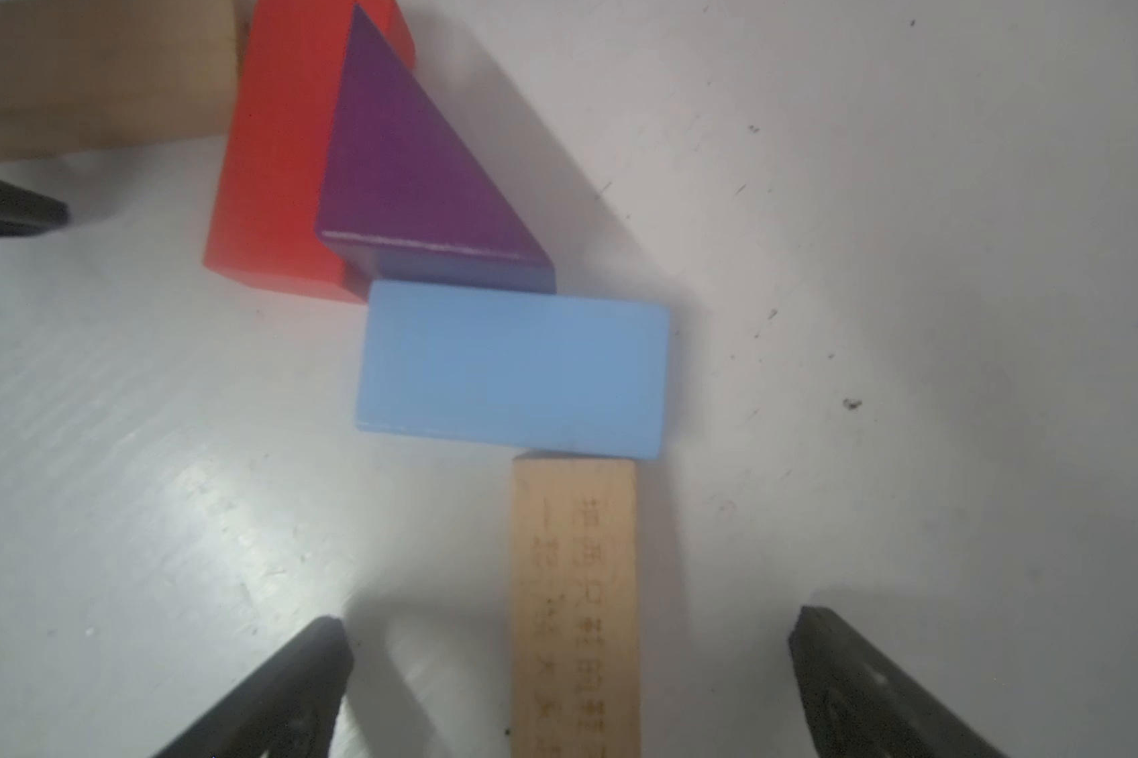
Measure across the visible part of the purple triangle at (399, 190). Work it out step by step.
Actual size ≈ 3.0 cm
Edge pixels: (327, 245), (462, 143)
Size in the image = √((462 - 327)² + (245 - 143)²) = 169 px
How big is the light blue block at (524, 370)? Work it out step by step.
Actual size ≈ 5.8 cm
Edge pixels: (364, 356), (665, 383)
Size in the image = √((665 - 364)² + (383 - 356)²) = 302 px
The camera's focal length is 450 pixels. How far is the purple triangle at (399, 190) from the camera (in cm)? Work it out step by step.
Depth = focal length · actual size / size in the image = 450 · 3.0 / 169 = 8.0 cm
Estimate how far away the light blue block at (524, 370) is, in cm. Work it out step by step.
Depth = focal length · actual size / size in the image = 450 · 5.8 / 302 = 8.6 cm
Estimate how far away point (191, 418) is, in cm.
9.8
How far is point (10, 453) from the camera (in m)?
0.10
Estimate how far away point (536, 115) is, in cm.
10.6
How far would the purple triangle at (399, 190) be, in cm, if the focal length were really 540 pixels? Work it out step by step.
Depth = focal length · actual size / size in the image = 540 · 3.0 / 169 = 9.6 cm
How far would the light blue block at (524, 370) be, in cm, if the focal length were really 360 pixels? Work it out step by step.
Depth = focal length · actual size / size in the image = 360 · 5.8 / 302 = 6.9 cm
